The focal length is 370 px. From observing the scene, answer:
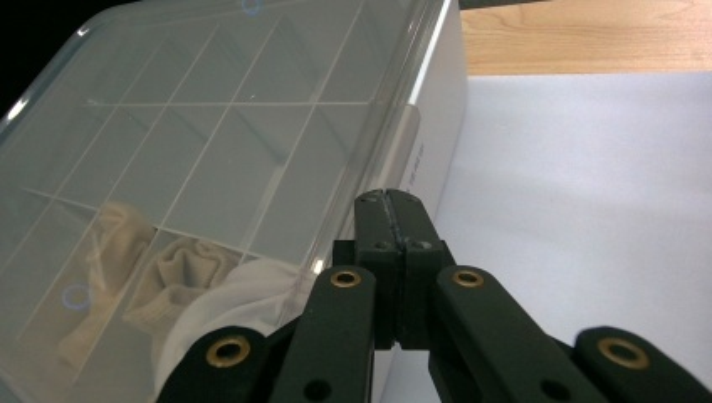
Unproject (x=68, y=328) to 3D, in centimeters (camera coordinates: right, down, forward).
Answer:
(-14.2, 6.3, 17.9)

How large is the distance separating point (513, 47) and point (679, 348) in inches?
7.77

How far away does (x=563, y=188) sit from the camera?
170 mm

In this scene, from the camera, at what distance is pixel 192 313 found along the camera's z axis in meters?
0.11

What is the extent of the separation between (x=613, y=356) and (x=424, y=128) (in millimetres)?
102

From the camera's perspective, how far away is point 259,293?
115 mm

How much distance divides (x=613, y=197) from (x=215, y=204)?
7.21 inches

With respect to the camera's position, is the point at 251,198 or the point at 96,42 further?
the point at 96,42

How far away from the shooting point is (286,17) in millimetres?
232

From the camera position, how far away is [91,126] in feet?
0.88

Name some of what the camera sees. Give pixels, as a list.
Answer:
- clear lid (210, 126)

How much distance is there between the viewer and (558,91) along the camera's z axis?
196 millimetres

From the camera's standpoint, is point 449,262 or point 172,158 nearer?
point 449,262

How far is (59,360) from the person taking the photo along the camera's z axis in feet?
0.56

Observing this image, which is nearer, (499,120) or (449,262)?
(449,262)

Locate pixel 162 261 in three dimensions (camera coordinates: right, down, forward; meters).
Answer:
(-0.080, 0.025, 0.150)

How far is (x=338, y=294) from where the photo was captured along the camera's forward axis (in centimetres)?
6.7

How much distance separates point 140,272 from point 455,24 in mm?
188
